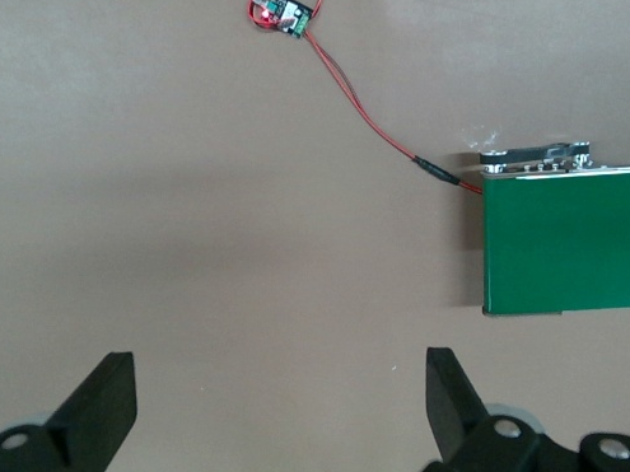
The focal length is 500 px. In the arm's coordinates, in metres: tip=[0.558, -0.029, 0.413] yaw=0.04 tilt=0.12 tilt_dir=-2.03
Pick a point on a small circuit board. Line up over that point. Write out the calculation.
Small circuit board: pixel (285, 14)
Going straight down, the gripper lands at: (325, 159)
Gap right in the image ≈ -0.040 m
Gap up in the image ≈ 0.164 m
Image right, in the arm's axes = (cos(yaw), sin(yaw)) = (cos(0.04), sin(0.04)) = (0.999, 0.040)
Image up, in the arm's axes = (-sin(yaw), cos(yaw)) = (-0.040, 0.999)
Move = gap right × image right + gap up × image up = -0.040 × (0.999, 0.040) + 0.164 × (-0.040, 0.999) = (-0.047, 0.162) m
New position = tip + move = (0.558, -0.029) + (-0.047, 0.162) = (0.511, 0.133) m
Distance to move = √((-0.047)² + 0.162²) = 0.169 m
Already lined up (within 0.02 m)? 0.169 ≥ 0.02, so no
